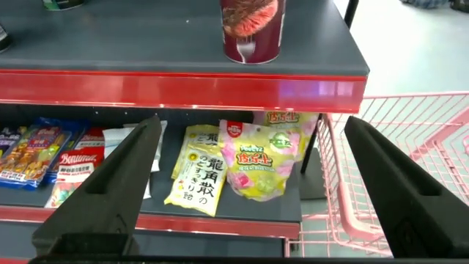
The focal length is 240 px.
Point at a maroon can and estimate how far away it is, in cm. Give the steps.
Pixel: (253, 17)
Edge pixels: (223, 31), (281, 31)
Apparent size = 281 - 223 = 58 px
True size ≈ 5.7 cm
Depth = focal length × true size / apparent size = 240 × 5.7 / 58 = 23.6 cm
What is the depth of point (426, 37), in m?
2.176
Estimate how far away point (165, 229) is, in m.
0.603
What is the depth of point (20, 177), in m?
0.638
